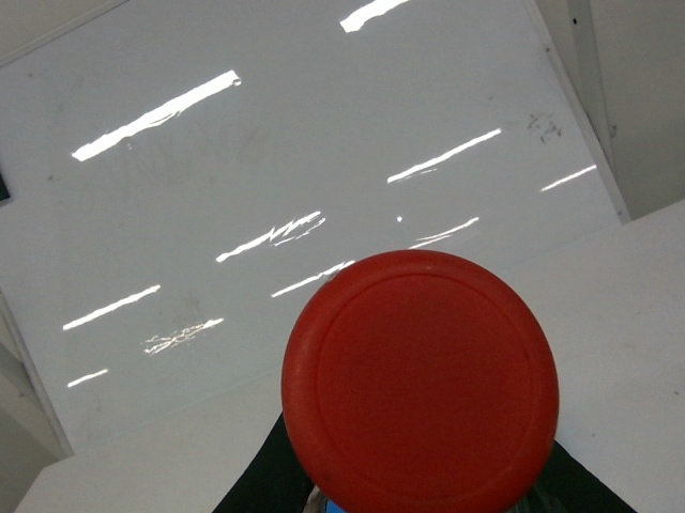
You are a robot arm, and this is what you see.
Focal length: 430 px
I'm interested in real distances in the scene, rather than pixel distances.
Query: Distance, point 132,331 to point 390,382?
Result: 88.5 cm
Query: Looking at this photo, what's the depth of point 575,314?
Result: 61.0 cm
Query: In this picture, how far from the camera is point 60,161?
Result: 83.6 cm
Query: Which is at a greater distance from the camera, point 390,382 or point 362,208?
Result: Point 362,208
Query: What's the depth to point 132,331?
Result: 83.3 cm
